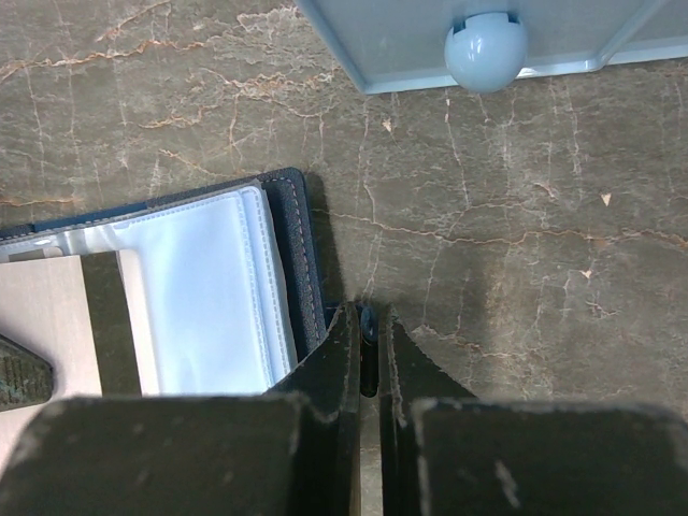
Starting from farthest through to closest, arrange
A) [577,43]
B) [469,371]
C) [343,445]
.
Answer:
[469,371] > [577,43] > [343,445]

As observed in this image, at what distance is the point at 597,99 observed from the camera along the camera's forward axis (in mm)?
137

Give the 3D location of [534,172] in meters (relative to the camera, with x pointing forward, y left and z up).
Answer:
(0.142, -0.060, 0.027)

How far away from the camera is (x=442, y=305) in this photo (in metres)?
0.15

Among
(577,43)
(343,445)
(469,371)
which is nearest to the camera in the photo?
(343,445)

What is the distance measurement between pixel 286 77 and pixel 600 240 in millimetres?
114

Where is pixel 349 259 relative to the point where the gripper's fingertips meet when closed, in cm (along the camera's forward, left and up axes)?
(0.5, 0.7, 1.7)

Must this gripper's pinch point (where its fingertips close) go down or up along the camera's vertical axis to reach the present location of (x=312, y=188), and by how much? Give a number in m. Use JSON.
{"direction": "up", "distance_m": 0.040}

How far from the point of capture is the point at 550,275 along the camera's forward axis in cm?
14.3

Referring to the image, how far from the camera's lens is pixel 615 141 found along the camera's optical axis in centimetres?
13.7

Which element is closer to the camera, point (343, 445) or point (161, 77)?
point (343, 445)

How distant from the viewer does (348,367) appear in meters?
0.09

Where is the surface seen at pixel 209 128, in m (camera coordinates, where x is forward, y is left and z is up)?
(0.161, 0.045, 0.044)

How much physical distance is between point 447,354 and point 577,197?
2.54 inches

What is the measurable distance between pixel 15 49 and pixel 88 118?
1.44 inches

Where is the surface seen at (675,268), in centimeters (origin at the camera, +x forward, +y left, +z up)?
(13.6, -10.3, -0.3)

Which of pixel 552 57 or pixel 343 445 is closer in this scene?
pixel 343 445

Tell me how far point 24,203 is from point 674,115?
0.724ft

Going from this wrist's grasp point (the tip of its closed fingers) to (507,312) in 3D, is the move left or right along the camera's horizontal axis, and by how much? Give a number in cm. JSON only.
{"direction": "right", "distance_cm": 4.4}

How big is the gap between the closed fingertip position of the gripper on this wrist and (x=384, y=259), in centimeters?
1.8

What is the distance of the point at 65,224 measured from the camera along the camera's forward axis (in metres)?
0.17

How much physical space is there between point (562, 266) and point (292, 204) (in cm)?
8.8

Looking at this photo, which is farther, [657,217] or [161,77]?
[161,77]

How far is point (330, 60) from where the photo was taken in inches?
5.96

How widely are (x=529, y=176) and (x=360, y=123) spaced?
0.185ft

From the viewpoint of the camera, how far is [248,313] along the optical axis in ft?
0.50

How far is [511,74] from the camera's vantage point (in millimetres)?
105
